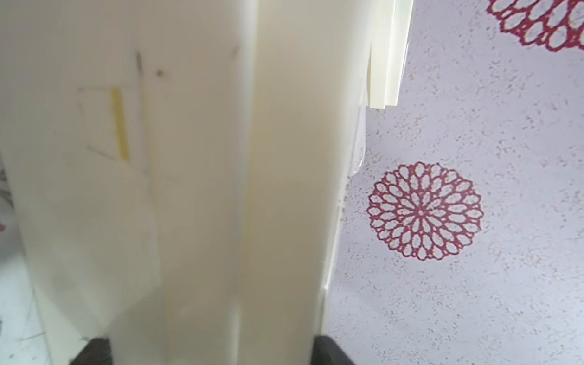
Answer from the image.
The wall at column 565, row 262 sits 0.59 metres from the camera.
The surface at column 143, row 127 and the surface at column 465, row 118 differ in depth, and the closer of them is the surface at column 143, row 127.
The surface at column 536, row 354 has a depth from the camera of 0.63 metres.
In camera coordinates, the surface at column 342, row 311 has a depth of 0.72 metres.
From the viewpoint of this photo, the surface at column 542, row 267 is 0.60 metres away.
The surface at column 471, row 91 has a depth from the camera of 0.58 metres.
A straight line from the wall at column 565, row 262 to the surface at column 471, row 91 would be 0.28 metres long.
